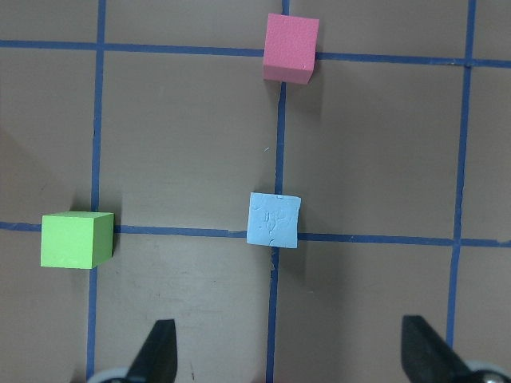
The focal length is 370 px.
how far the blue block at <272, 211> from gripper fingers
The fingertips are 0.271 metres from the blue block at <272, 211>.
